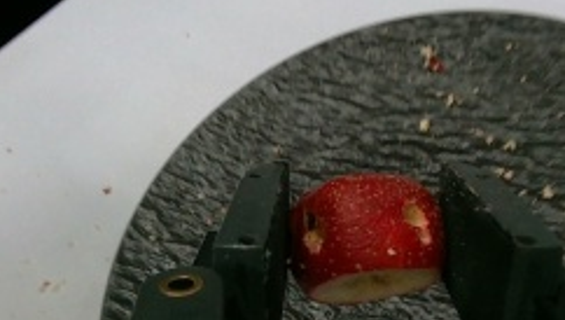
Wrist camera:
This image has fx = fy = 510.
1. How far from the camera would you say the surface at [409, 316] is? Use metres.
About 0.149m
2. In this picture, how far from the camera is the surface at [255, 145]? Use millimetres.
About 217mm
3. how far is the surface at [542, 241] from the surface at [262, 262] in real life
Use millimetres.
About 40mm
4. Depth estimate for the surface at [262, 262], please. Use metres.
About 0.074m
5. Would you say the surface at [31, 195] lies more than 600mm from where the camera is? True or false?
False
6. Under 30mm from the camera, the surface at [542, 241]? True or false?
False
